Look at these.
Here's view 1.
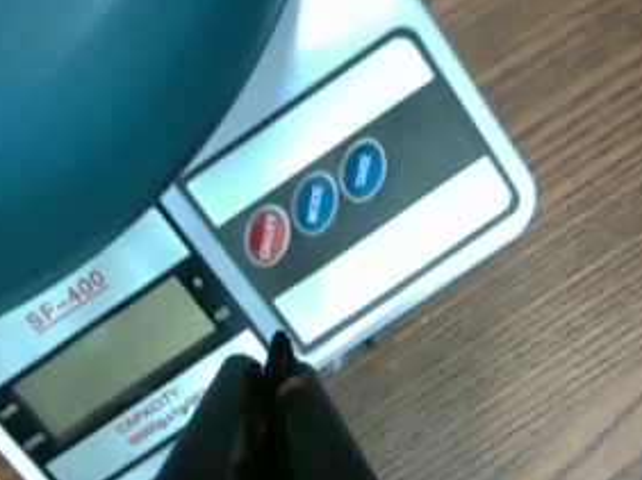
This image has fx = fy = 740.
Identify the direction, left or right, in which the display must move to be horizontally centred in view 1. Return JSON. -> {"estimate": "right"}
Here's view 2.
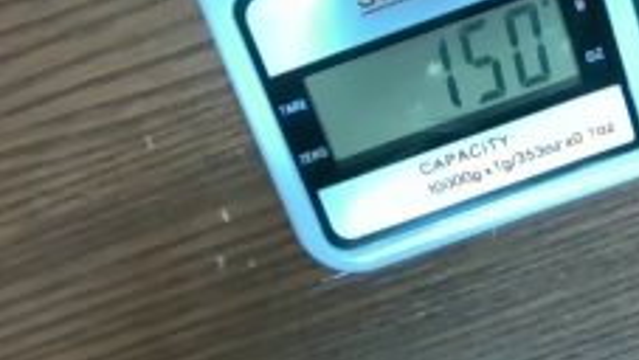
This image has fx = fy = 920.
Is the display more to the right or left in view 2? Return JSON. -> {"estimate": "right"}
